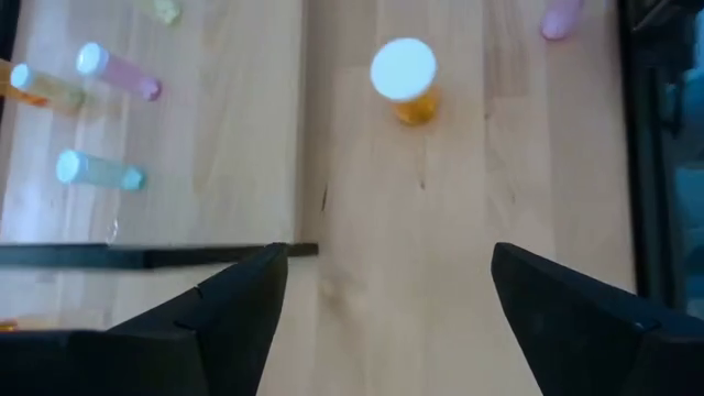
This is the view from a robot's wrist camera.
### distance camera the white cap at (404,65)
24.7 cm

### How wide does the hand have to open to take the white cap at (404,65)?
4.5 cm

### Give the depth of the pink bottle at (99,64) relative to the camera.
28.4 cm

